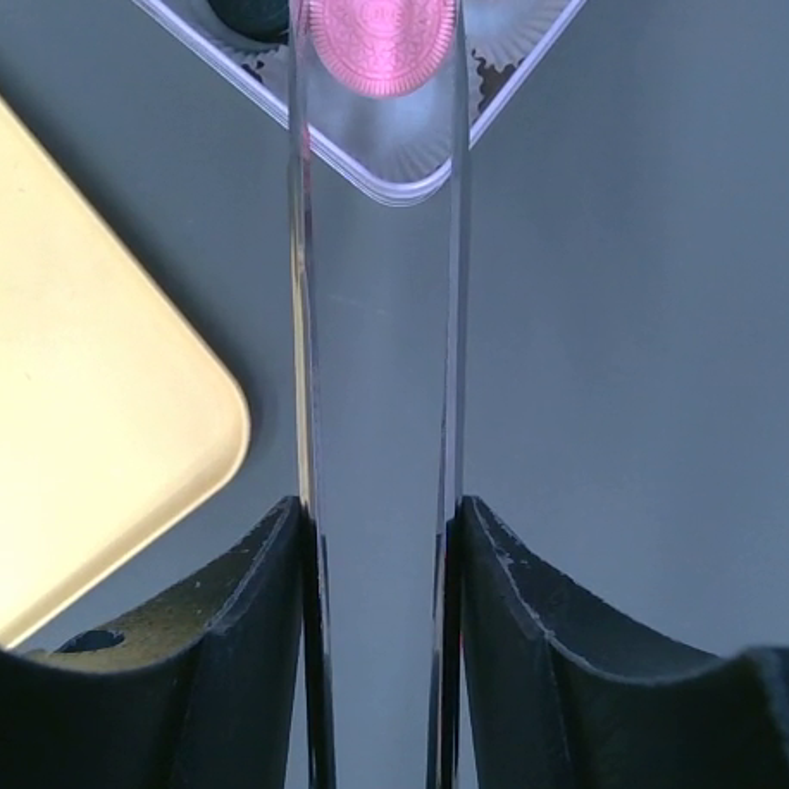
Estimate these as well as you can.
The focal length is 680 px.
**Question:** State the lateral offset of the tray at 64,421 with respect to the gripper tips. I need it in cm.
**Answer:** 13.9 cm left

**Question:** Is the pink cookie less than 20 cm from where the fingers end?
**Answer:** Yes

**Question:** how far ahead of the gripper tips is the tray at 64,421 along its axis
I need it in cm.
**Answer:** 10.4 cm

